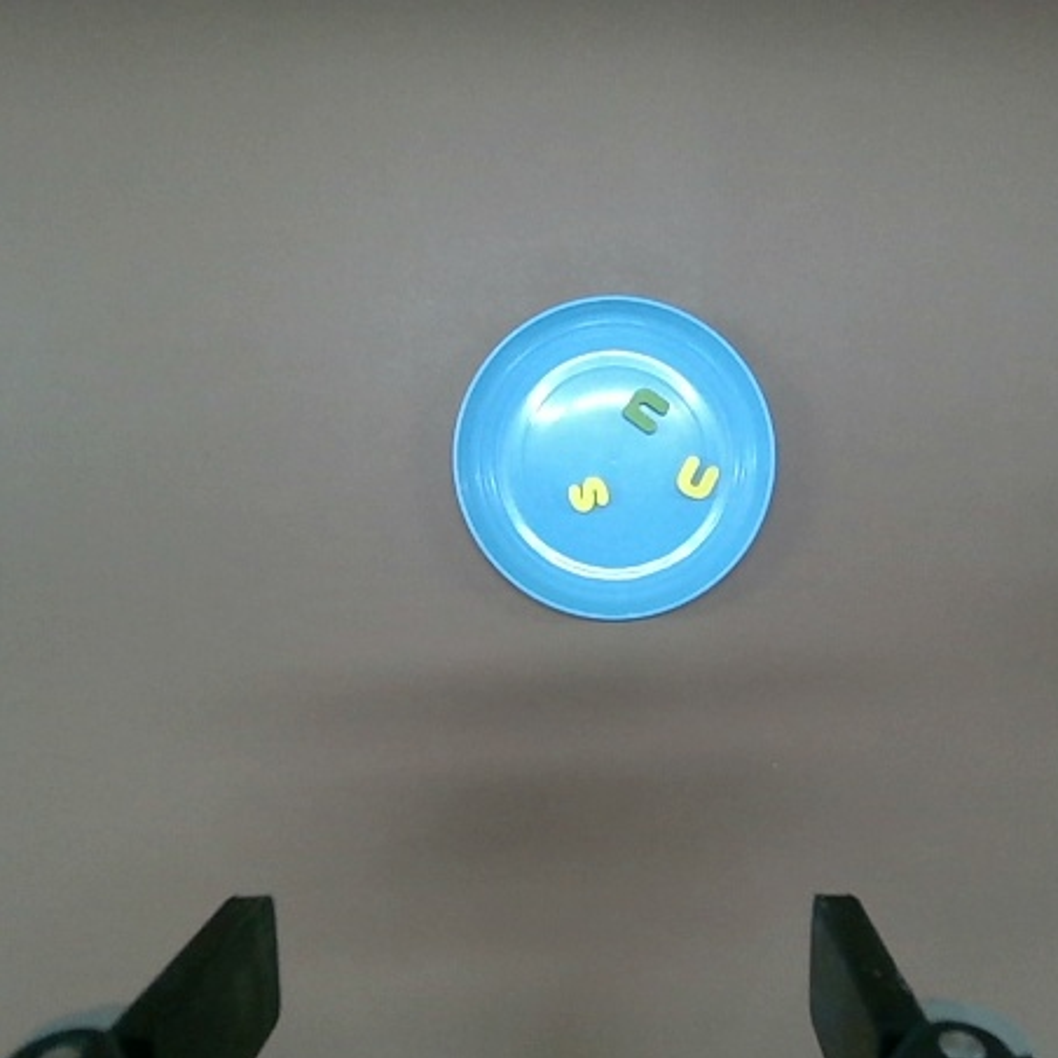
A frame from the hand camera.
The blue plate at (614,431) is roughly 0.196m across.
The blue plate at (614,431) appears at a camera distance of 0.573m.
